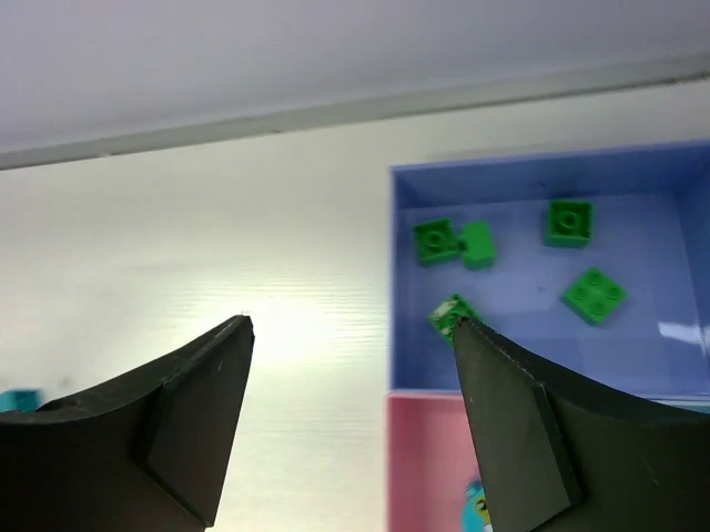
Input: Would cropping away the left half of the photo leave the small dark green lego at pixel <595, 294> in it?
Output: yes
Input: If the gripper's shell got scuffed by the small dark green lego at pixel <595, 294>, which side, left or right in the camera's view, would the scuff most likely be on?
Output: right
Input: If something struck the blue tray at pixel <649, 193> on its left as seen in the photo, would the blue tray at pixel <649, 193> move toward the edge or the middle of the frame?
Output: the edge
